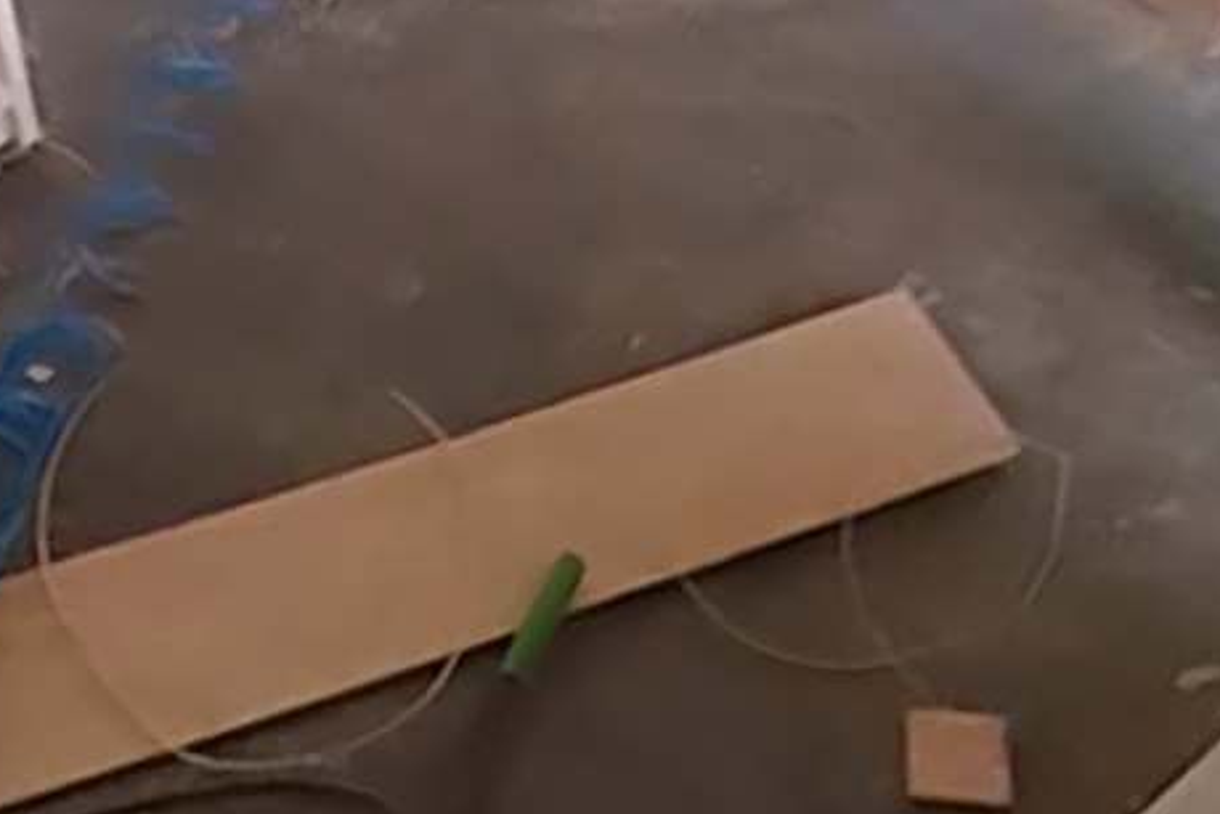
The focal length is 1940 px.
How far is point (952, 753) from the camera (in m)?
1.359
